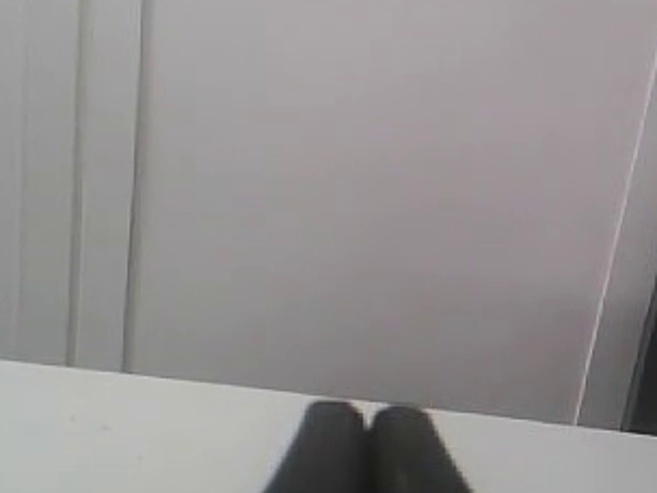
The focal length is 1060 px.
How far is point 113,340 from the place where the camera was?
126.8cm

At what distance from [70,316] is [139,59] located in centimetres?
32.2

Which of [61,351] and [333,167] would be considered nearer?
[333,167]

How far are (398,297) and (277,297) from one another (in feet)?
0.46

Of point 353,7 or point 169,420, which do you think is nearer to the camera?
point 169,420

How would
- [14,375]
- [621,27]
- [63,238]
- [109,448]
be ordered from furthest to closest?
[63,238] → [621,27] → [14,375] → [109,448]

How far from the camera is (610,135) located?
114.2 cm

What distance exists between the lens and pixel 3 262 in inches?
48.76

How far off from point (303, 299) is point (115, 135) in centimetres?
28.1

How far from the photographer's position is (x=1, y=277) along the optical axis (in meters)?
1.25

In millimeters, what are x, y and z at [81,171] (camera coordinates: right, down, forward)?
(-274, -83, 1190)

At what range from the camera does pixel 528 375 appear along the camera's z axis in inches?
49.45

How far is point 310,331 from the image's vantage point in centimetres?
124.8

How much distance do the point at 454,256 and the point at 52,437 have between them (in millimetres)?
598

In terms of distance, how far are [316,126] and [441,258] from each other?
0.21 m

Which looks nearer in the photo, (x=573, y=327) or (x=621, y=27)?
(x=621, y=27)

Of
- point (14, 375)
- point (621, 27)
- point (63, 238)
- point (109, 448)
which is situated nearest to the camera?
point (109, 448)

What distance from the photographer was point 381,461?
10.1 centimetres

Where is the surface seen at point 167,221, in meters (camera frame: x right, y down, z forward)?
(-0.181, -0.028, 1.207)

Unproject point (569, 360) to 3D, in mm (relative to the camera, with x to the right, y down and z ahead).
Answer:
(283, 133, 1247)

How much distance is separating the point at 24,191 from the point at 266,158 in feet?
0.90

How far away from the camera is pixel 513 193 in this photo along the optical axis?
117.1 cm

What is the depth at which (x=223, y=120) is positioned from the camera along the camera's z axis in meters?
1.16
